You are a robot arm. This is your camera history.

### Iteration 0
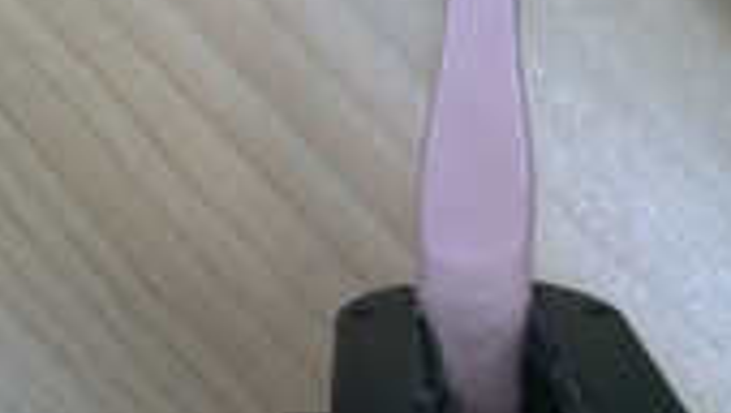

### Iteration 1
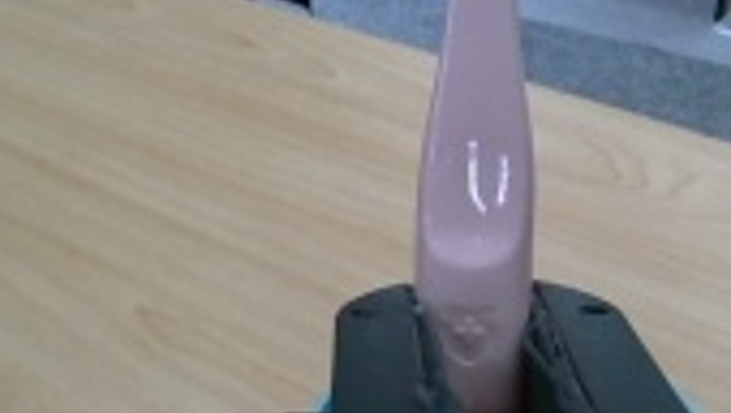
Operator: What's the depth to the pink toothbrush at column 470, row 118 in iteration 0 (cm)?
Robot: approximately 8.8 cm
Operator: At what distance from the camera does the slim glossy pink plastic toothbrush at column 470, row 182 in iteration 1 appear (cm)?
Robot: approximately 8.7 cm
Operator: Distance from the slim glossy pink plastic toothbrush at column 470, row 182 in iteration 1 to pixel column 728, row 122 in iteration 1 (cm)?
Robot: approximately 152.4 cm
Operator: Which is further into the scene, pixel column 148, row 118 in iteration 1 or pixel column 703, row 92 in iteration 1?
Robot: pixel column 703, row 92 in iteration 1
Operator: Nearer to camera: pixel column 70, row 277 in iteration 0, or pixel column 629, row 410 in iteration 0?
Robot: pixel column 629, row 410 in iteration 0
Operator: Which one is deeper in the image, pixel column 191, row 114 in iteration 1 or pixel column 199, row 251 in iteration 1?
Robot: pixel column 191, row 114 in iteration 1
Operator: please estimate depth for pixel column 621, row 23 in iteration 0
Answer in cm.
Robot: approximately 15.3 cm
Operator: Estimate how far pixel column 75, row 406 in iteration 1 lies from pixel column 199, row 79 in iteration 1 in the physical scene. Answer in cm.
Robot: approximately 20.8 cm
